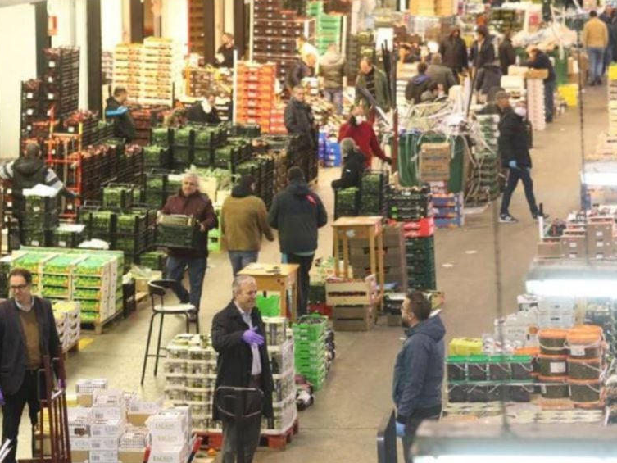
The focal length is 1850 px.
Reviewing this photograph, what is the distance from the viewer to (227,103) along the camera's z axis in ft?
104

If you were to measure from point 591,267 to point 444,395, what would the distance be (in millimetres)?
5818

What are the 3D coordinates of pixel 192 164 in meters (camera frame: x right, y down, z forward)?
(-1.50, -0.87, 23.98)

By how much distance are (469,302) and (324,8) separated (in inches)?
701

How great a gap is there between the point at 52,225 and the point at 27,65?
9.84m

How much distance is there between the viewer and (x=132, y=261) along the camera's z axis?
20.5 m

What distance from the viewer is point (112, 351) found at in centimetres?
1796

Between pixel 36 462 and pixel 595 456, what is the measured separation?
6929mm

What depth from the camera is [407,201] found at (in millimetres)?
21474

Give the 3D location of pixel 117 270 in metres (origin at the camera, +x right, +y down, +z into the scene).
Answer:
(-1.95, 0.39, 18.89)

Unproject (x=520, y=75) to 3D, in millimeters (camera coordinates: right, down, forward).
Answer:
(3947, -2896, 34505)

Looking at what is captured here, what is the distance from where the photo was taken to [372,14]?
133ft

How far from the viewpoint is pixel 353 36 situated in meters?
36.8

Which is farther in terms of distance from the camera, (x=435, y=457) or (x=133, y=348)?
(x=133, y=348)

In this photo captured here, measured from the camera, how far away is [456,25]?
132 ft

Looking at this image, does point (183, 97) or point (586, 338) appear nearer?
point (586, 338)

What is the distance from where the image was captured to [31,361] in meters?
13.5

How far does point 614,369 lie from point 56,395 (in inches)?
205

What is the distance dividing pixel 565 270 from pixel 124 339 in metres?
8.45

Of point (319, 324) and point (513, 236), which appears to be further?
point (513, 236)

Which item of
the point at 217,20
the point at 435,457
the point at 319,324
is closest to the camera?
the point at 435,457

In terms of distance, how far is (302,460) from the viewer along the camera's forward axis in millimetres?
14694

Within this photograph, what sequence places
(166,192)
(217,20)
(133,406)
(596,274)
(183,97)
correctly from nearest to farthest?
(596,274) → (133,406) → (166,192) → (183,97) → (217,20)
